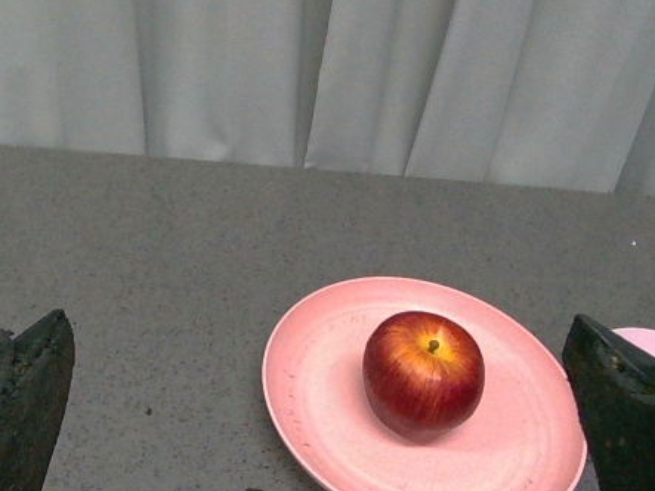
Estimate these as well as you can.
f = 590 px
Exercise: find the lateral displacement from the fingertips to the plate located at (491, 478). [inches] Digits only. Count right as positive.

5.6

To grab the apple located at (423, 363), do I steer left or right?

right

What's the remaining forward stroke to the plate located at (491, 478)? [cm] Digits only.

17.1

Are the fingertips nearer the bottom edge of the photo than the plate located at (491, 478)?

no

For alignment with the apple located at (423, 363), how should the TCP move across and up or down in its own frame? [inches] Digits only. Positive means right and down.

3.7, 7.7

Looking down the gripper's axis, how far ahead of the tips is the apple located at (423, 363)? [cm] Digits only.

20.0

